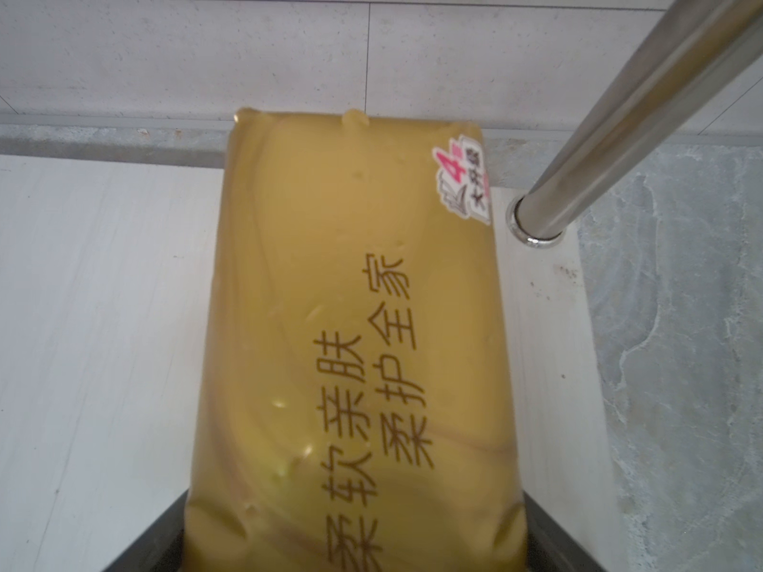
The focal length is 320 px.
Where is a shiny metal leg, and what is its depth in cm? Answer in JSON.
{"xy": [627, 124], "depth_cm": 10.9}
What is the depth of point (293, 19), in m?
0.228
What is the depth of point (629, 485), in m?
0.193
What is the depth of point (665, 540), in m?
0.184
